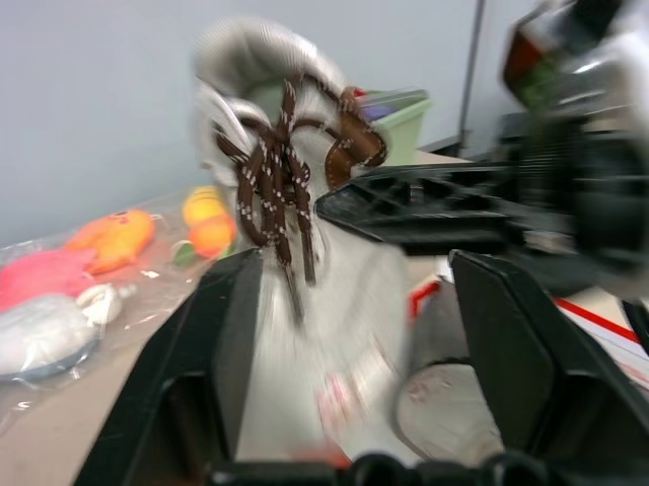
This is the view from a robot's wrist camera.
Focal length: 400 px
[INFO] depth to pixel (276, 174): 4.8 inches.
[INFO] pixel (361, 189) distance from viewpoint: 5.4 inches.
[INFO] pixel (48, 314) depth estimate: 13.2 inches.
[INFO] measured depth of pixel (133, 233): 18.4 inches.
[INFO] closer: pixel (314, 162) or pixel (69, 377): Pixel (314, 162).
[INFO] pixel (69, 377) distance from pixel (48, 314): 2.2 inches.
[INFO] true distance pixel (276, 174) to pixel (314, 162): 0.8 inches.
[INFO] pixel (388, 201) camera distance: 5.2 inches.
